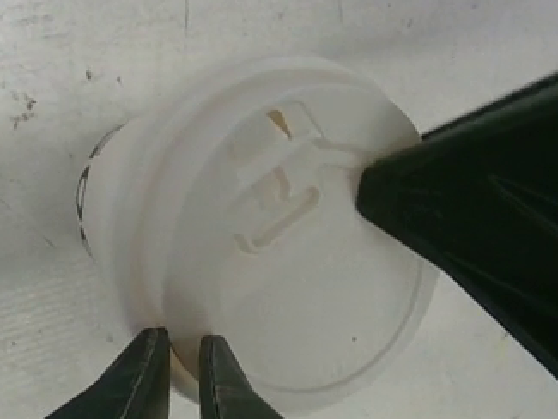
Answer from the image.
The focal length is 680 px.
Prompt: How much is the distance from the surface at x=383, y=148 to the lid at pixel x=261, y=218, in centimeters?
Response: about 3.4 centimeters

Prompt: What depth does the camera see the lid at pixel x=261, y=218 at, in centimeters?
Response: about 14.9 centimeters

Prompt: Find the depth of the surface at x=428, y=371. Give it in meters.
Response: about 0.338 meters

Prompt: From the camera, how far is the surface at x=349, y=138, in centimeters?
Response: about 15.5 centimeters

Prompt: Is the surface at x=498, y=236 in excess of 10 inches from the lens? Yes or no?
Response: no

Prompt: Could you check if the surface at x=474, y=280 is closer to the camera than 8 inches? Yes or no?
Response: yes

